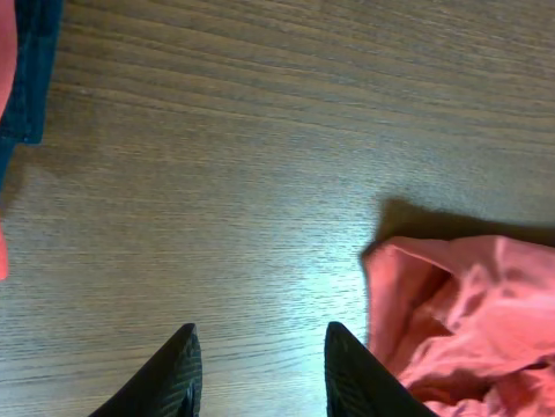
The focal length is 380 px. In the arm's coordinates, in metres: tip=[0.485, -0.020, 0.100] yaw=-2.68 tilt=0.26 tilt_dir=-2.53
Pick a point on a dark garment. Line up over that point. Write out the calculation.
Dark garment: at (31, 57)
Going straight down, the gripper lands at: (208, 190)
Offset right in the picture ≈ -0.061 m
Offset up in the picture ≈ 0.065 m
Picture right, in the arm's axes = (cos(yaw), sin(yaw)) = (cos(-2.68), sin(-2.68)) = (-0.895, -0.445)
Picture up, in the arm's axes = (-sin(yaw), cos(yaw)) = (0.445, -0.895)
Move = offset right * picture right + offset up * picture up = -0.061 * (-0.895, -0.445) + 0.065 * (0.445, -0.895) = (0.084, -0.031) m
Goal = tip + move = (0.485, -0.020) + (0.084, -0.031) = (0.569, -0.051) m
Length of the move = sqrt(0.084^2 + (-0.031)^2) = 0.090 m
Already lined up (within 0.02 m)? 0.090 >= 0.02, so no
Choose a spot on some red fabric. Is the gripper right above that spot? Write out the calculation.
Red fabric: at (502, 313)
Going straight down, the gripper lands at: (208, 190)
Offset right in the picture ≈ 0.210 m
Offset up in the picture ≈ -0.110 m
Picture right, in the arm's axes = (cos(yaw), sin(yaw)) = (cos(-2.68), sin(-2.68)) = (-0.895, -0.445)
Picture up, in the arm's axes = (-sin(yaw), cos(yaw)) = (0.445, -0.895)
Move = offset right * picture right + offset up * picture up = 0.210 * (-0.895, -0.445) + (-0.110) * (0.445, -0.895) = (-0.237, 0.005) m
Goal = tip + move = (0.485, -0.020) + (-0.237, 0.005) = (0.248, -0.015) m
Length of the move = sqrt((-0.237)^2 + 0.005^2) = 0.237 m
Lined up (within 0.02 m)? 0.237 >= 0.02, so no
